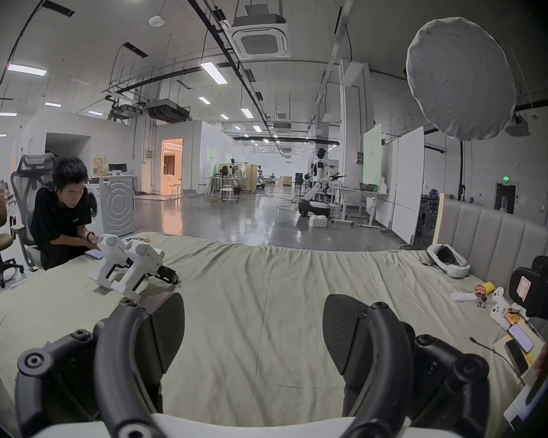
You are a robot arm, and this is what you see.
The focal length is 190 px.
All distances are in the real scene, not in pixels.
Can you measure the spot at pixel 385,235 to the spot at pixel 411,180? Reply in plain English.
Answer: In the real scene, the spot at pixel 385,235 and the spot at pixel 411,180 are separated by 1.10 meters, point to point.
how much farther is the spot at pixel 346,79 compared to the spot at pixel 193,251
Reply in plain English.
Answer: The depth gap between the spot at pixel 193,251 and the farther spot at pixel 346,79 is 2.90 meters.
So how far away from us is the spot at pixel 181,107 in this picture? Reply in plain English.
Answer: The distance from the camera to the spot at pixel 181,107 is 5.59 meters.
Could you estimate how much farther the spot at pixel 219,90 is from the camera than the spot at pixel 411,180? Reply in plain English.
Answer: From the viewpoint, the spot at pixel 219,90 is farther than the spot at pixel 411,180 by approximately 3.34 meters.
How much distance separates the camera from the spot at pixel 258,121? Reply in plain English.
Answer: In camera coordinates, the spot at pixel 258,121 has a depth of 7.25 meters.
How long would a straight line from the spot at pixel 193,251 to the spot at pixel 181,107 be? Reply in plain English.
Answer: The spot at pixel 181,107 lies at a distance from the spot at pixel 193,251 of about 6.96 meters.
What's the distance to the spot at pixel 385,235 from the camera position? Reply in plain English.
Answer: From where the picture was taken, the spot at pixel 385,235 is about 3.14 meters away.
Between the spot at pixel 346,79 and the spot at pixel 258,121, what's the distance? Reply in plain English.
Answer: From the spot at pixel 346,79 to the spot at pixel 258,121 it is 4.32 meters.
